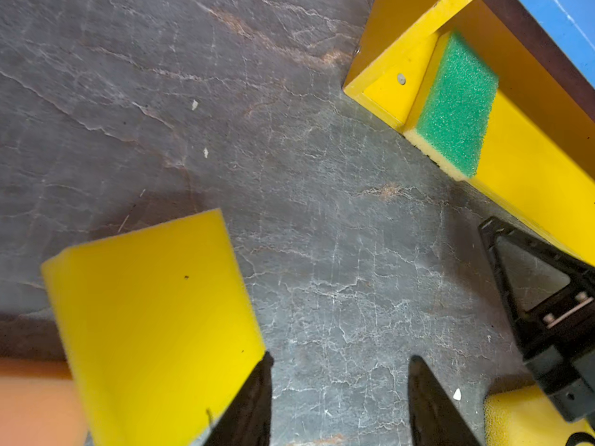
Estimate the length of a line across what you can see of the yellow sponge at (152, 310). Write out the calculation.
Physical span ≈ 8.5 cm
Edges: (128, 233), (193, 438)
Span in pixels = √((193 - 128)² + (438 - 233)²) = 215 px
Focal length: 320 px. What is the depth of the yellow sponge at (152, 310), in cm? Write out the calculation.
Distance = focal length × physical span / span in pixels = 320 × 8.5 / 215 = 12.7 cm
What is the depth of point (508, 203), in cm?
32.7
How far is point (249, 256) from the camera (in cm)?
20.1
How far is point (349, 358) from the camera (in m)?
0.224
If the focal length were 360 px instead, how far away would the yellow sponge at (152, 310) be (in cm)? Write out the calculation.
Distance = focal length × physical span / span in pixels = 360 × 8.5 / 215 = 14.2 cm
